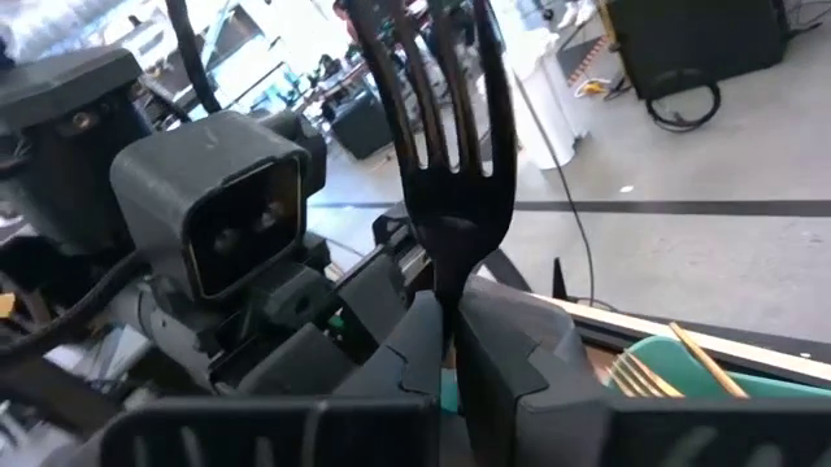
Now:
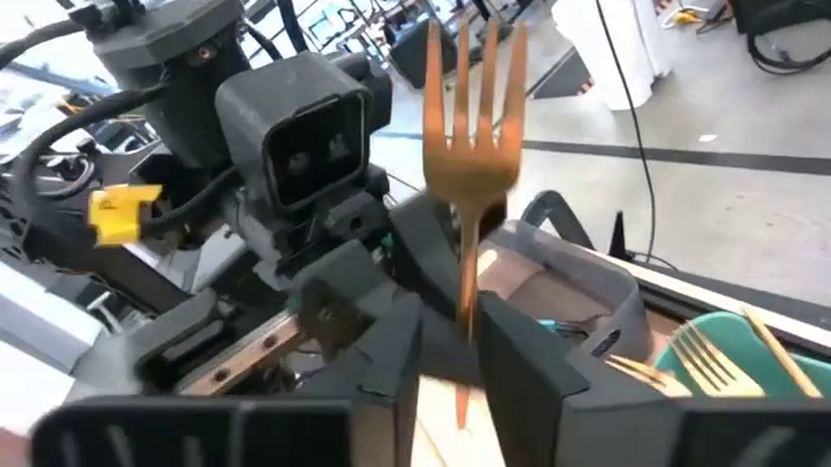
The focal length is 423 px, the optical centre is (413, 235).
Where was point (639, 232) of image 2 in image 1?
[580, 279]
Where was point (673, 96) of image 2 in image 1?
[592, 154]
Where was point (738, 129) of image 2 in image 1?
[652, 179]
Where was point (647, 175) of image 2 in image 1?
[579, 226]
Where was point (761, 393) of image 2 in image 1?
hidden
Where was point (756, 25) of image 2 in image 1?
[651, 92]
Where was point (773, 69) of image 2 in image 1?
[671, 127]
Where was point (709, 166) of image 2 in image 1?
[633, 214]
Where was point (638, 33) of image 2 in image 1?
[554, 100]
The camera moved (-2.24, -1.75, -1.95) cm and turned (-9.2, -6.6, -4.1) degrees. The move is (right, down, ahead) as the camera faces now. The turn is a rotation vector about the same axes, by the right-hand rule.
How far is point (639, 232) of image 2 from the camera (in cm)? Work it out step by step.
Same point in image 1: (580, 279)
Lens distortion: small
Without the rotation = (580, 279) rotated by (9.2, 6.6, 4.1) degrees = (637, 226)
Parallax in y = 226 - 232 = -6 px, too small to triangulate
Depth by eye ≈ 151.1 cm
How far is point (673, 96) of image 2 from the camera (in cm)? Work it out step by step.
Same point in image 1: (592, 154)
Lens distortion: small
Without the rotation = (592, 154) rotated by (9.2, 6.6, 4.1) degrees = (671, 90)
Parallax in y = 90 - 96 = -6 px, too small to triangulate
Depth by eye ≈ 191.3 cm
